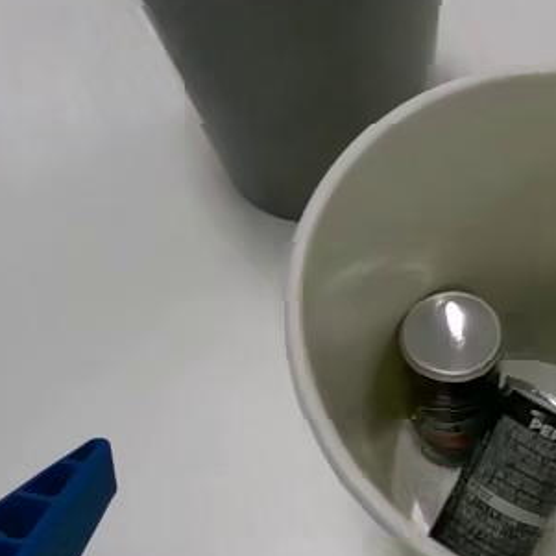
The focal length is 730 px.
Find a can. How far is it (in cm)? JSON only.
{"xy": [451, 355], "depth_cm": 34.1}
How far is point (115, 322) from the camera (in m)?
0.50
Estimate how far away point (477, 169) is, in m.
0.33
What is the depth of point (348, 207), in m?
0.28
